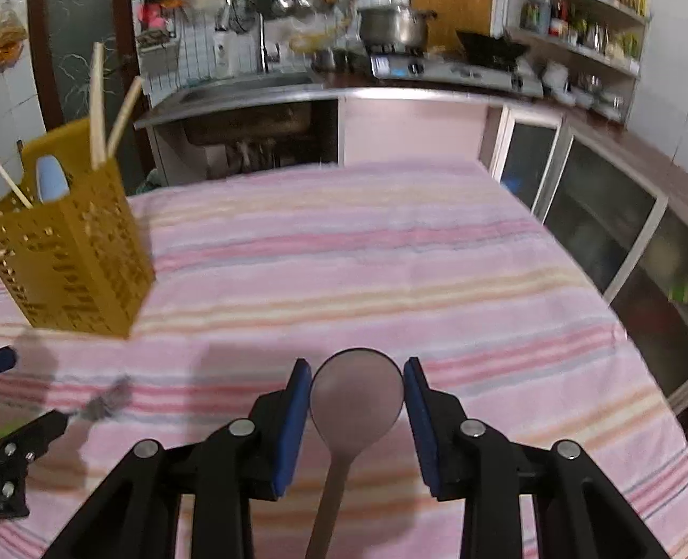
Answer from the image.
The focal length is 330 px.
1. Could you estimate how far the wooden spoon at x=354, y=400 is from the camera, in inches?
Roughly 4.4in from the viewpoint.
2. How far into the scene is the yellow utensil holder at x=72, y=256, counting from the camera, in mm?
It's 176mm away.
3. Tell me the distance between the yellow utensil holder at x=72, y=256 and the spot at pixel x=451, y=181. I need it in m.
Around 0.410m.
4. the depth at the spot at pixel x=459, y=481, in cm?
The depth is 6.3cm.
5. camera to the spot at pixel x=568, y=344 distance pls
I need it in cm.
Roughly 21.2cm from the viewpoint.
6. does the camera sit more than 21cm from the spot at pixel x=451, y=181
Yes
